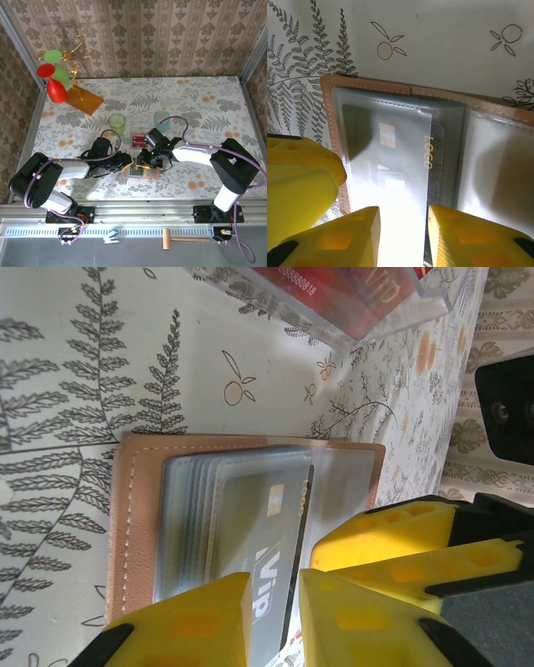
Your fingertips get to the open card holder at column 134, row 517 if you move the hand 3.5 centimeters left, 2.6 centimeters up and 0.3 centimeters back.
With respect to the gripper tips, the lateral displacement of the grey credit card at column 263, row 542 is 0.4 centimeters left.
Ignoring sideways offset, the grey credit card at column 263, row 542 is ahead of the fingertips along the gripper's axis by 2.2 centimeters.
